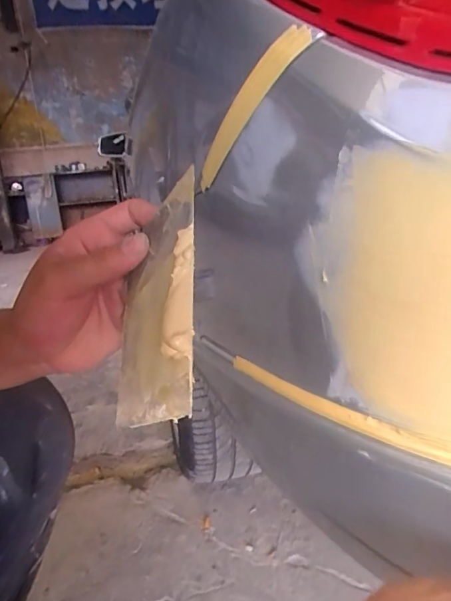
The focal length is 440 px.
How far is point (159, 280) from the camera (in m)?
0.248
